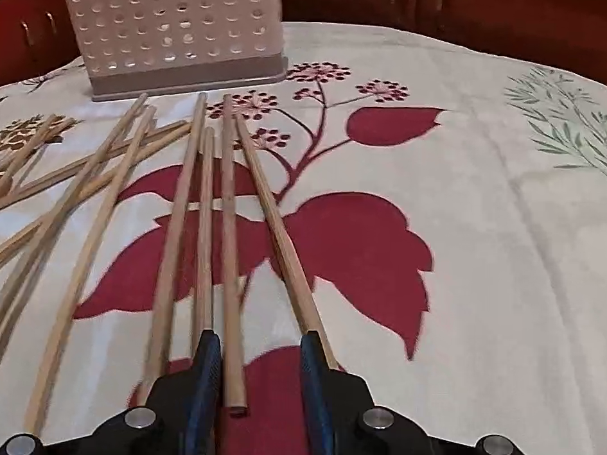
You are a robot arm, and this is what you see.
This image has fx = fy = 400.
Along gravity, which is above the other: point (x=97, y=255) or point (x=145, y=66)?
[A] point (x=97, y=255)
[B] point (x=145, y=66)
B
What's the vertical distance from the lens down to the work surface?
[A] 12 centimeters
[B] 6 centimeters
A
